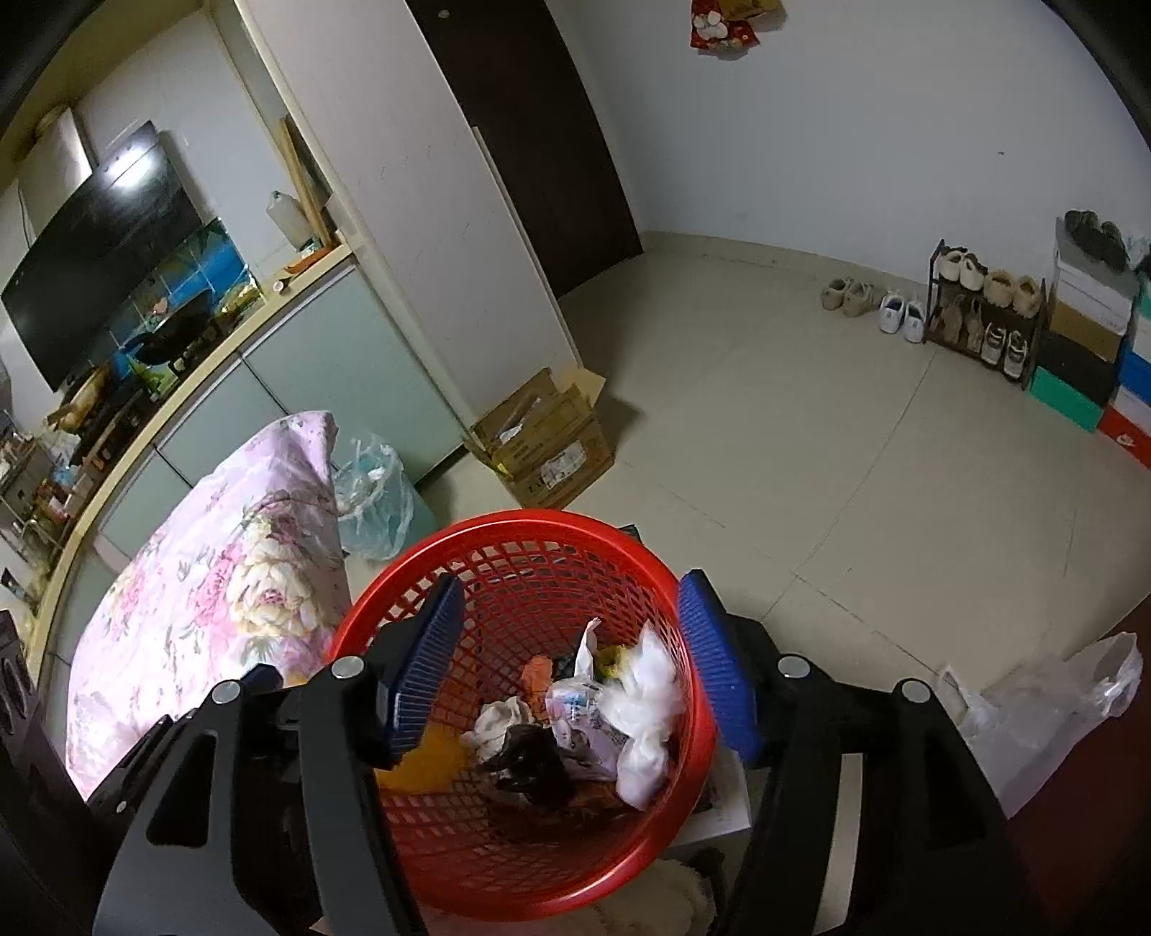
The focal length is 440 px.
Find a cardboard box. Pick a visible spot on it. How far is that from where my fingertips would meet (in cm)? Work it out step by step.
Where the fingertips would meet: at (575, 595), depth ≈ 12.9 cm
Cardboard box: at (545, 443), depth ≈ 101.3 cm
Forward = object depth - fingertip depth = 101.3 - 12.9 = 88.4 cm
Right of the fingertips ≈ -6.0 cm
Down from the fingertips ≈ -10.4 cm
Straight-line distance = √(forward² + right² + down²) = √(88.4² + (-6.0)² + (-10.4)²) = 89.2 cm
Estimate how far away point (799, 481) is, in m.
0.94
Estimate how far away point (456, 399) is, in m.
1.10
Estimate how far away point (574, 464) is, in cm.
108.6
